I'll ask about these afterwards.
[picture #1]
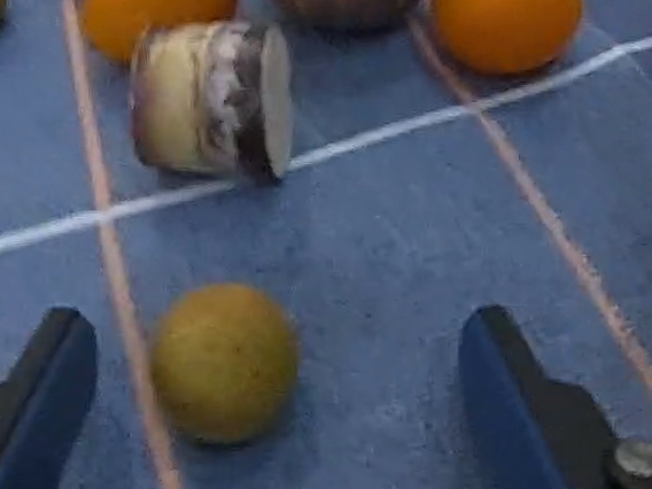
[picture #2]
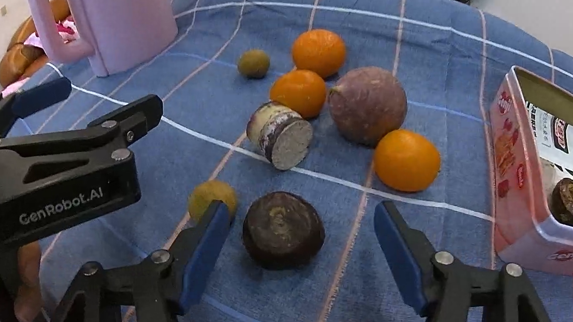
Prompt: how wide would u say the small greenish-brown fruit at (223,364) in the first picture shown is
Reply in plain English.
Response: Side to side, the width of the small greenish-brown fruit at (223,364) in the first picture shown is about 0.025 meters.

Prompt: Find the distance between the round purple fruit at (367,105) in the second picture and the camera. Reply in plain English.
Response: Along the camera's viewing axis, the round purple fruit at (367,105) in the second picture is 0.143 meters out.

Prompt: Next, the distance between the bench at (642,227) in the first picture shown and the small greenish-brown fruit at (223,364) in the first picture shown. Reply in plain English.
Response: Going straight from the bench at (642,227) in the first picture shown to the small greenish-brown fruit at (223,364) in the first picture shown covers 0.096 meters.

